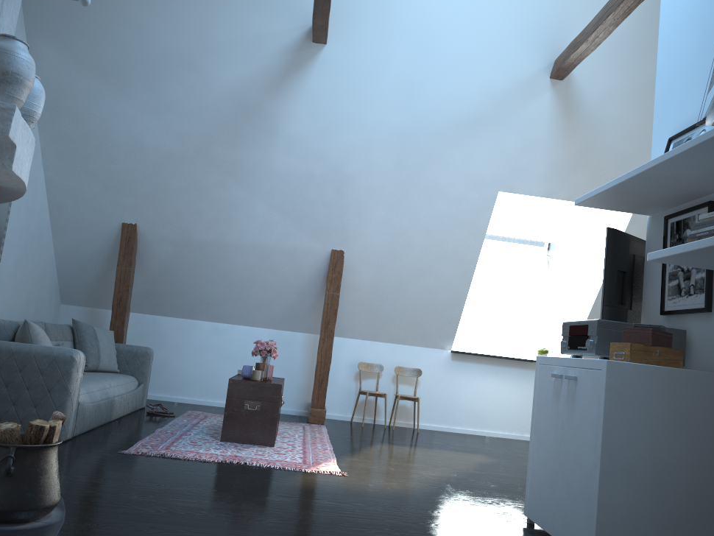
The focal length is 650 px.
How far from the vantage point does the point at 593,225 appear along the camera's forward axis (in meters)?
7.64

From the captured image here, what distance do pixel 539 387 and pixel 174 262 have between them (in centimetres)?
469

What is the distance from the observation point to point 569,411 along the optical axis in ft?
10.6

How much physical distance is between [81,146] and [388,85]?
120 inches

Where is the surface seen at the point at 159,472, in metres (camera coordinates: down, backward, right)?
(1.19, -3.80, -1.15)

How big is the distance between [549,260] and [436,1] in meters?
9.39

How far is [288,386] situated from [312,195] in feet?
7.68

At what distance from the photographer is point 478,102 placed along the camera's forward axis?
20.1 ft

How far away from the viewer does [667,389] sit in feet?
9.53

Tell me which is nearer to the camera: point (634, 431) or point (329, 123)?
point (634, 431)

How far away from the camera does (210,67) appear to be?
19.5 feet

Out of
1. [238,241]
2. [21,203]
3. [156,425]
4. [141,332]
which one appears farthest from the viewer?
[141,332]

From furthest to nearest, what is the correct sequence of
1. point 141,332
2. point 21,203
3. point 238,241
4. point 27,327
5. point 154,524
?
point 141,332 → point 238,241 → point 21,203 → point 27,327 → point 154,524

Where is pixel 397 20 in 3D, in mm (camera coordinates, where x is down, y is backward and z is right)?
(-2167, -5718, 358)

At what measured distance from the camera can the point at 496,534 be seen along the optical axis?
3.30m

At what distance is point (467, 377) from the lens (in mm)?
7804

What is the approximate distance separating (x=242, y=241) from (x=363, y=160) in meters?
1.60

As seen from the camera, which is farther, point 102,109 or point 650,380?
point 102,109

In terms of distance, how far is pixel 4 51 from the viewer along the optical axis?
247cm

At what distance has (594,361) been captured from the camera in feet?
9.90

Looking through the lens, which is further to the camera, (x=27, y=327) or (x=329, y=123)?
(x=329, y=123)

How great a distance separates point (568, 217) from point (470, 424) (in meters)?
2.67

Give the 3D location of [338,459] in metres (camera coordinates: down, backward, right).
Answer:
(1.45, -4.96, -0.14)
